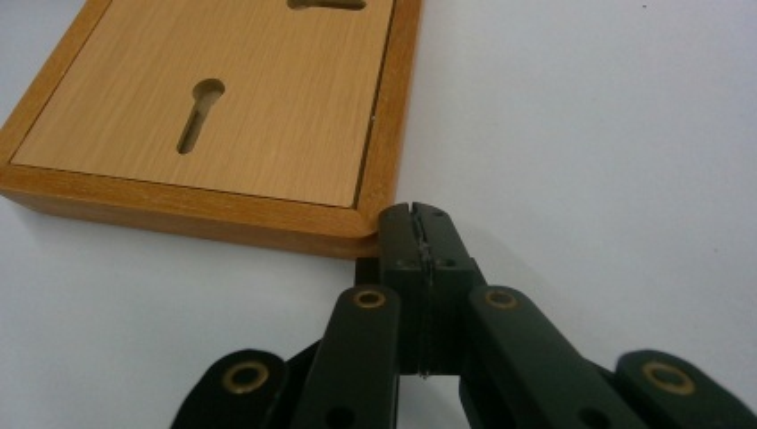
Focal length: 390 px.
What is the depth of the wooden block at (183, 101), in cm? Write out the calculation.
True size ≈ 12.1 cm
Endpoints: (35, 80), (401, 132)
Size in the image = √((401 − 35)² + (132 − 80)²) = 370 px
Distance from the camera = focal length × true size / size in the image = 390 × 12.1 / 370 = 12.8 cm
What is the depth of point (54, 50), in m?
0.13
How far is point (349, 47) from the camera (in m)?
0.13
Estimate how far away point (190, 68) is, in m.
0.13
